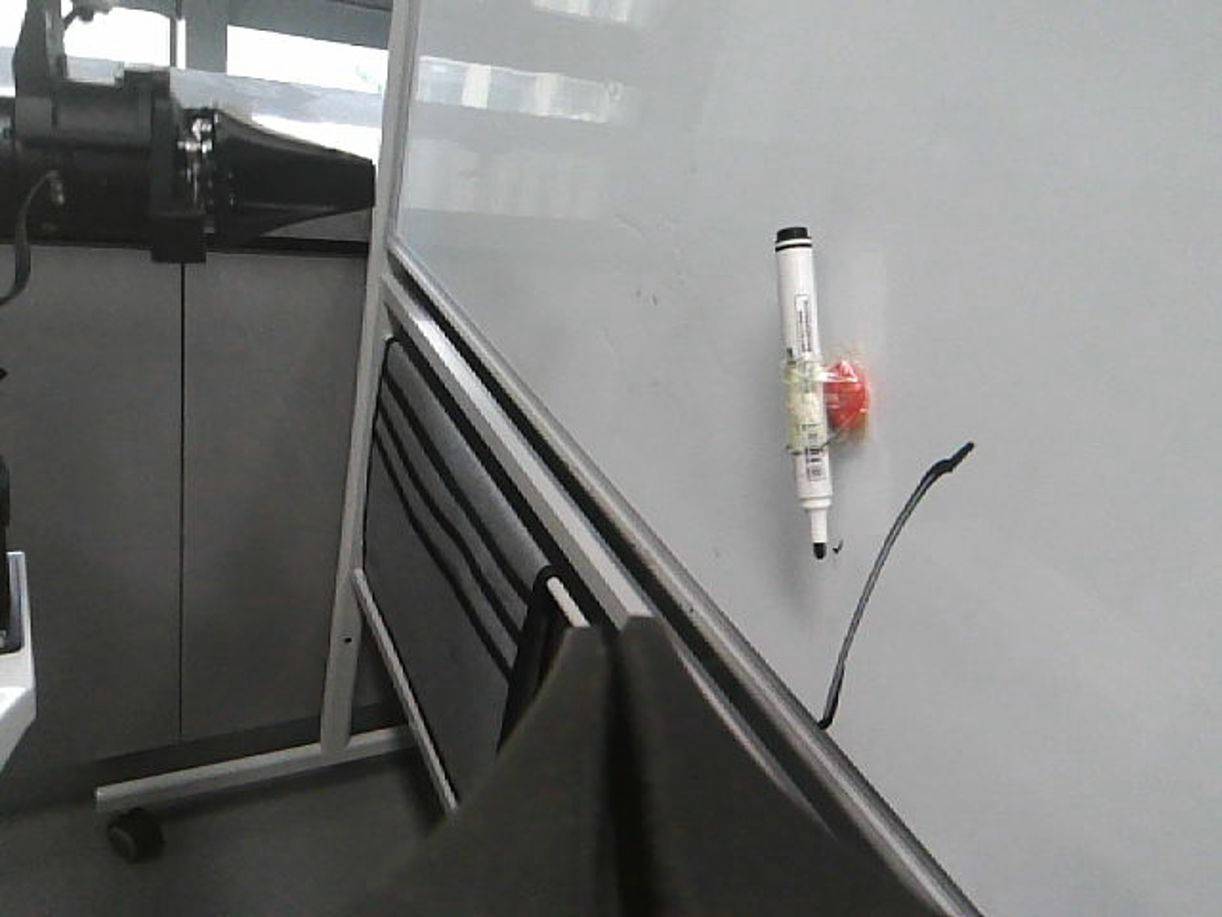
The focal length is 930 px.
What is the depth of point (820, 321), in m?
0.409
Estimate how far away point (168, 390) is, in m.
1.003
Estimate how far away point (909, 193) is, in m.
0.363
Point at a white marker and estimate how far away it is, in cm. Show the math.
Position in the image: (795, 253)
Endpoints: (793, 227), (817, 557)
Size in pixels = sqrt((817 - 793)^2 + (557 - 227)^2) = 331 px
Actual size ≈ 13.8 cm
Distance from the camera = focal length * actual size / size in pixels = 930 * 13.8 / 331 = 38.8 cm
